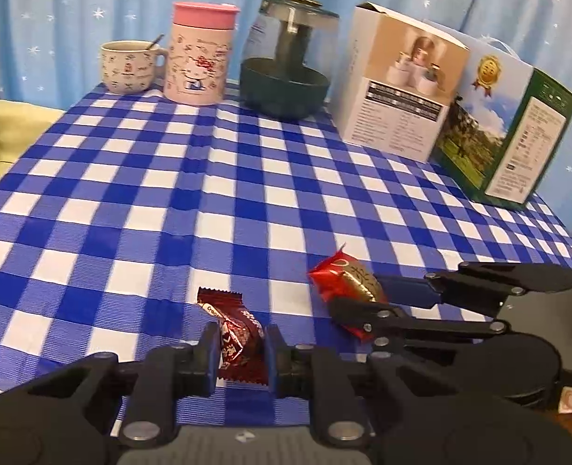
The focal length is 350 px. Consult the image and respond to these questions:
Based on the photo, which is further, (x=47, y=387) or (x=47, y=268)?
(x=47, y=268)

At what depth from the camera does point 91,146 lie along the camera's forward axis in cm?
30.4

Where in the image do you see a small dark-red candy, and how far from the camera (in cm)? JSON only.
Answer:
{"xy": [235, 331], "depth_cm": 14.8}

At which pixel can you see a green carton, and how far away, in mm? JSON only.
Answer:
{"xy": [506, 141], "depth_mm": 362}

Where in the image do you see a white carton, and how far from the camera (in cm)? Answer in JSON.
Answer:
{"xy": [399, 84], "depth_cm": 39.6}

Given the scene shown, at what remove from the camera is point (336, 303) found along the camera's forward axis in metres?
0.20

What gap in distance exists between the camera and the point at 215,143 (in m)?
0.36

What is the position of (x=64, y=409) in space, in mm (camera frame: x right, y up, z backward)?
(-45, -37, -55)

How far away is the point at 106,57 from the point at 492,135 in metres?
0.51

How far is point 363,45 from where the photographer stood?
0.39 metres

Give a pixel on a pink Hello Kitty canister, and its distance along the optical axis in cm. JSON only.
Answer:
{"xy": [202, 59], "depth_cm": 39.7}

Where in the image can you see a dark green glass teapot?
(286, 70)

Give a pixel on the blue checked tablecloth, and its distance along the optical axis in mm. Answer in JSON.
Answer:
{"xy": [160, 211], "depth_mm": 259}

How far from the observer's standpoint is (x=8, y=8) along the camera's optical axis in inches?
23.08

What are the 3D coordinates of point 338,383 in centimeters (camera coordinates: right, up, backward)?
(1.4, -3.7, -7.9)

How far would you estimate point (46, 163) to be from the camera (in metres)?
0.27

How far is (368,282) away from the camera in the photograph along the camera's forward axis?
0.676ft

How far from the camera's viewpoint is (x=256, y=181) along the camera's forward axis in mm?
321

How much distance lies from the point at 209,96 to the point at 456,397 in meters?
0.45

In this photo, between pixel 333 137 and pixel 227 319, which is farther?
pixel 333 137

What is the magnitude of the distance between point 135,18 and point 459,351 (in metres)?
0.85

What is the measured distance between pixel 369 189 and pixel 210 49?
0.26 m

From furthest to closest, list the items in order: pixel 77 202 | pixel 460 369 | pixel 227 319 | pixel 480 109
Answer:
pixel 480 109 → pixel 77 202 → pixel 227 319 → pixel 460 369
